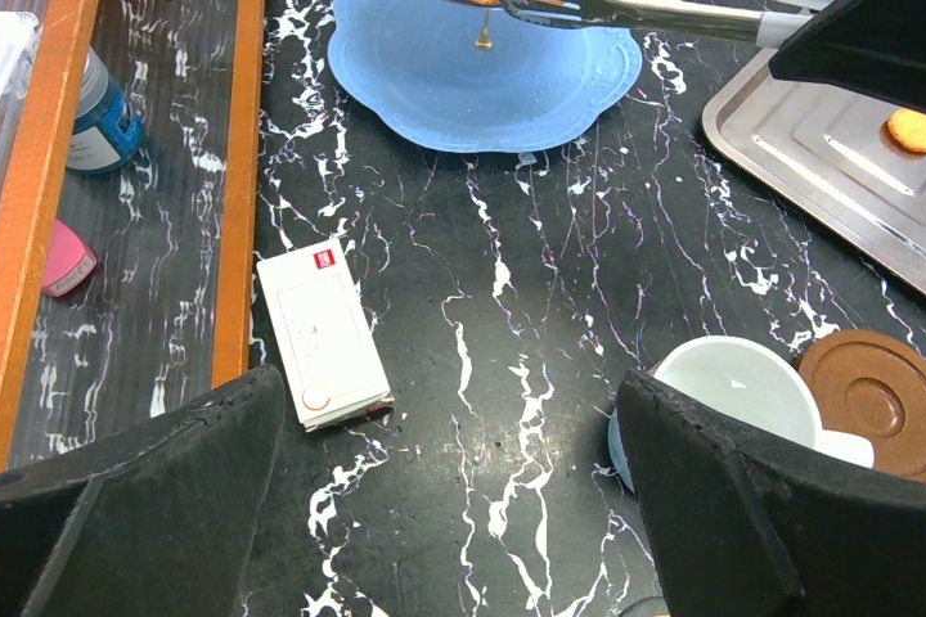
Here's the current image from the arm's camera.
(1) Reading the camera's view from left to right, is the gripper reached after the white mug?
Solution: No.
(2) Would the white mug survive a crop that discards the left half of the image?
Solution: Yes.
